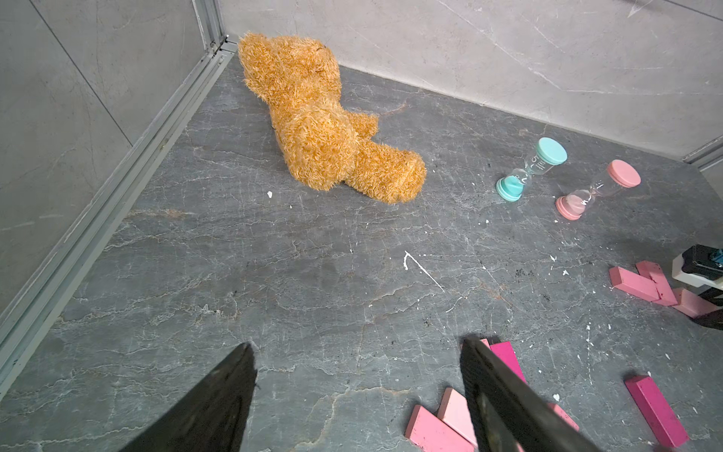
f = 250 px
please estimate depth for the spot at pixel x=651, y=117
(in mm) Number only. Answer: 550
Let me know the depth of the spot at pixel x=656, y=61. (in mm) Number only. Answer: 469
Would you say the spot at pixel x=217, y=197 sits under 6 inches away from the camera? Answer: no
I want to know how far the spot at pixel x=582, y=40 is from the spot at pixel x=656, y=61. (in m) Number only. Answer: 0.155
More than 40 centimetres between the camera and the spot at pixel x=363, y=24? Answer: yes
